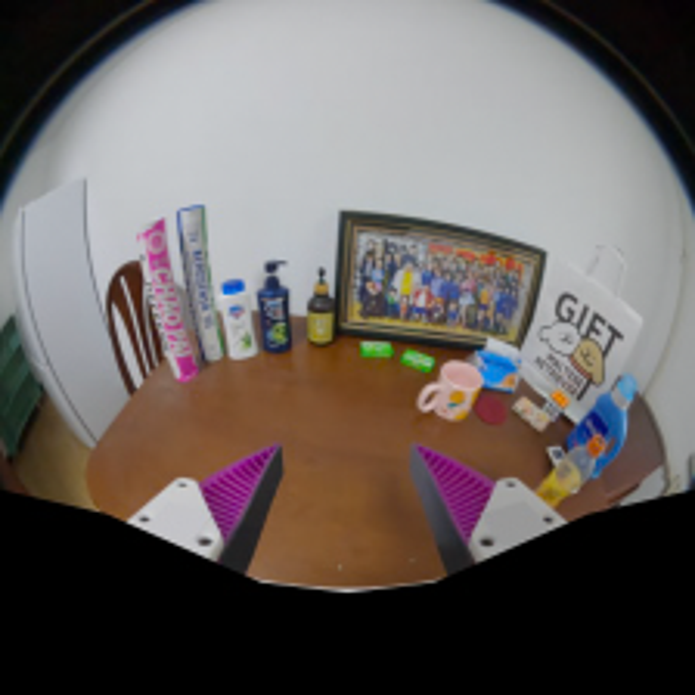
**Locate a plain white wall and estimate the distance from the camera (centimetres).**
<373, 125>, 54.4 centimeters

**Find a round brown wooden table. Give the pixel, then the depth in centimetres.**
<311, 420>, 53.6 centimeters

